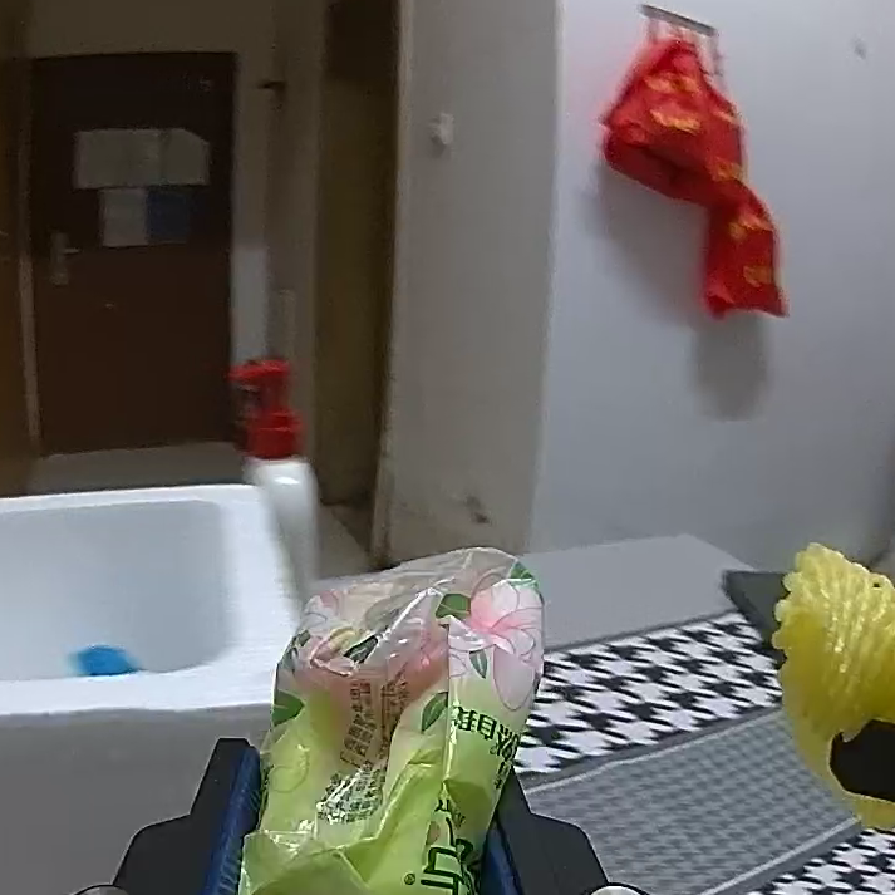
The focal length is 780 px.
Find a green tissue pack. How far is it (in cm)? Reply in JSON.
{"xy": [389, 816], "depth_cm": 9.1}
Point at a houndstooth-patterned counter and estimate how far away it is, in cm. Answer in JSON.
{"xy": [703, 803], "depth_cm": 37.2}
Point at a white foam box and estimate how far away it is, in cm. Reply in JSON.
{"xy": [0, 703], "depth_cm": 16.9}
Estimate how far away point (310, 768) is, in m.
0.101
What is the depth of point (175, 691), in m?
0.179
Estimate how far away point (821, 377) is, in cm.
168.9
